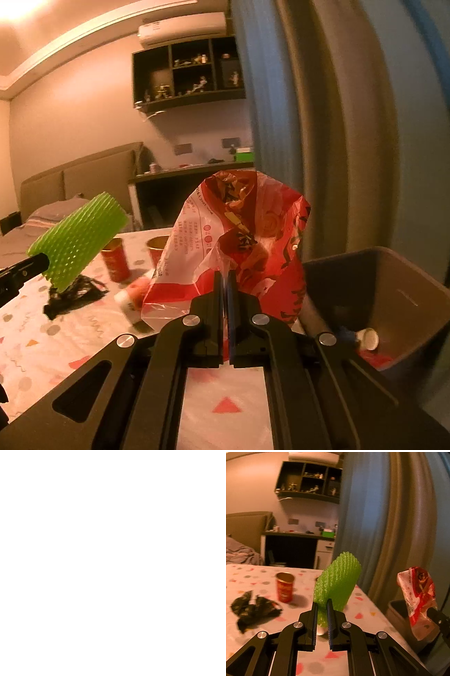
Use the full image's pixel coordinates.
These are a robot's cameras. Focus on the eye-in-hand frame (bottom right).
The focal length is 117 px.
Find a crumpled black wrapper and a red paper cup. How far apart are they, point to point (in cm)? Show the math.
Crumpled black wrapper: pixel (255, 609), depth ≈ 25.6 cm
Red paper cup: pixel (285, 587), depth ≈ 33.7 cm
Difference across the image ≈ 8.2 cm
Depth difference = 33.7 - 25.6 = 8.1 cm
Total distance = √(difference across the image² + depth difference²) = √(8.2² + 8.1²) = 11.5 cm
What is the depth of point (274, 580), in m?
0.493
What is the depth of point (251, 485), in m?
1.297
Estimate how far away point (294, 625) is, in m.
0.076
